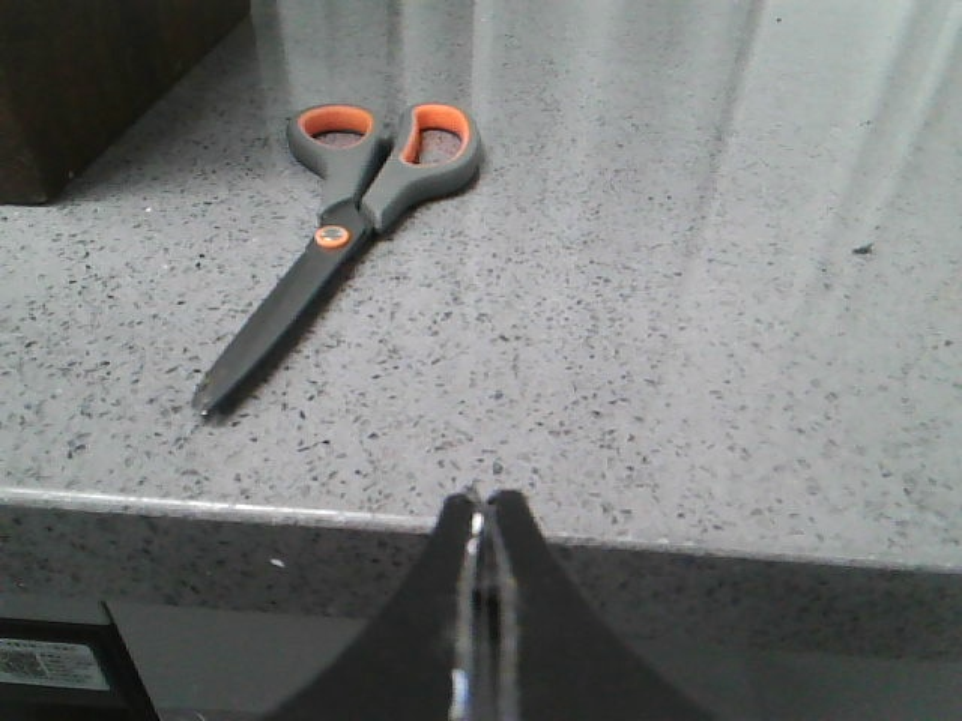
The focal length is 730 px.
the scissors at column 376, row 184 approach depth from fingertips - 17.6 cm
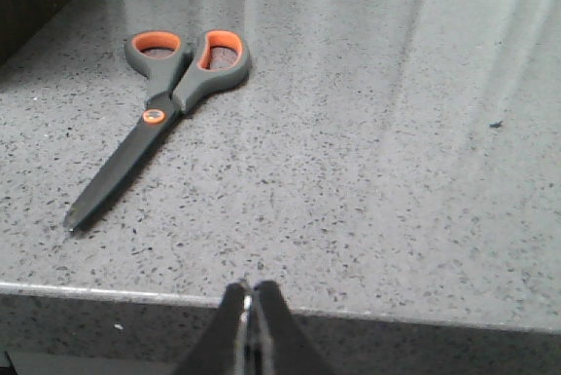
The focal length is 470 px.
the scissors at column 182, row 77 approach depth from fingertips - 18.2 cm
